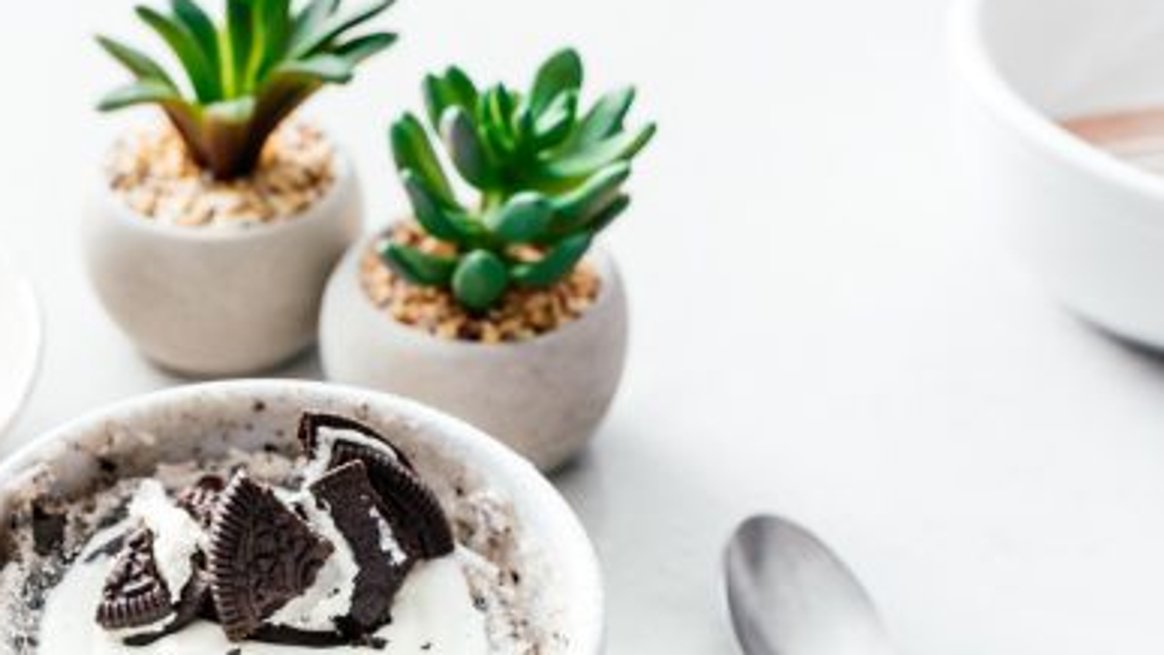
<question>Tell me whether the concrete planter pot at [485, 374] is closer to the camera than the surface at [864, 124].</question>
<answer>yes</answer>
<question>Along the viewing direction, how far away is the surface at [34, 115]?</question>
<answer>727 mm</answer>
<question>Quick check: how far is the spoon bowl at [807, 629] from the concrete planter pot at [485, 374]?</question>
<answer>80 mm</answer>
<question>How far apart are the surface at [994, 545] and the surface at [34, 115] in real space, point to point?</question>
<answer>269 mm</answer>
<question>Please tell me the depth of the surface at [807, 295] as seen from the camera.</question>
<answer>652 mm</answer>
